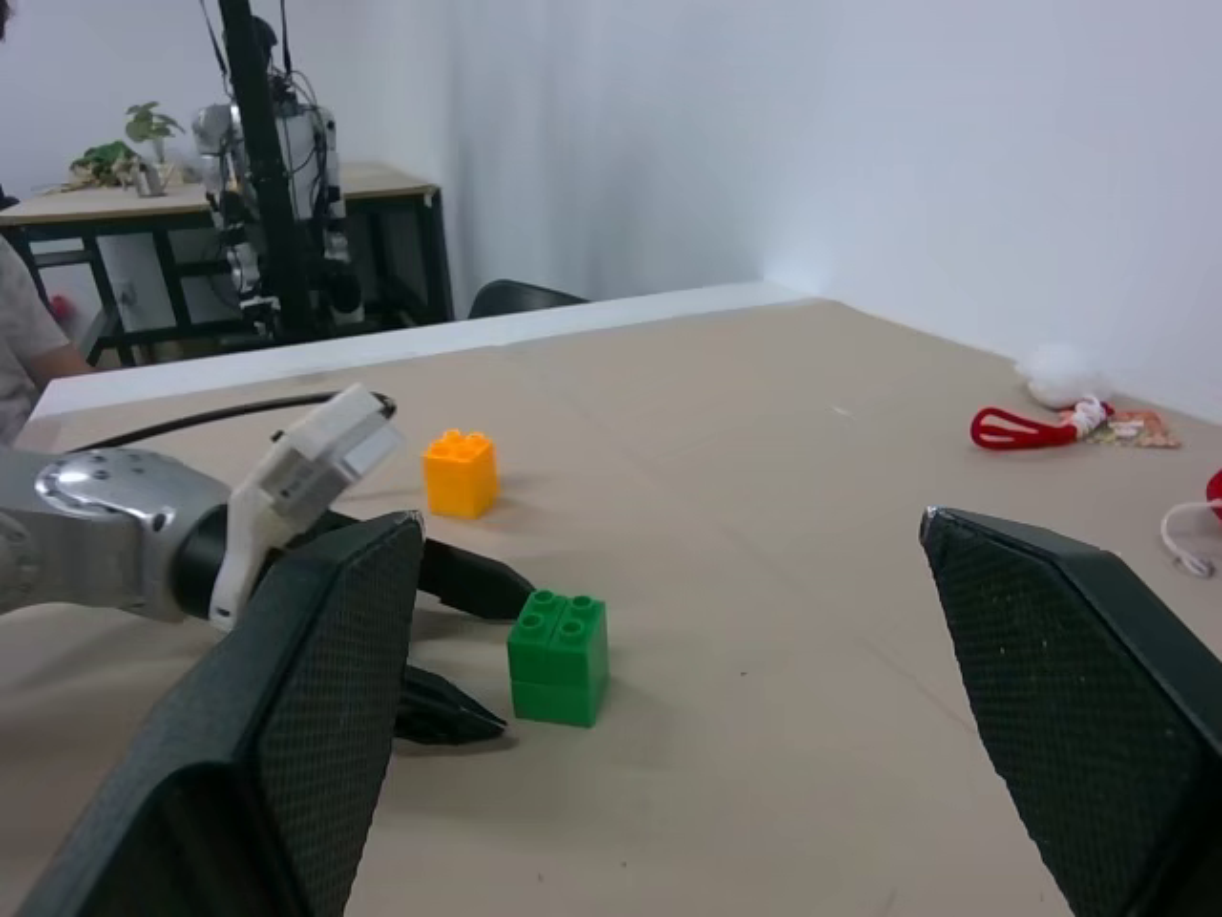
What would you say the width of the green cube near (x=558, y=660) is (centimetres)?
3.8 centimetres.
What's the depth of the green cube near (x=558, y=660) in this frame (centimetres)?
27.1 centimetres.
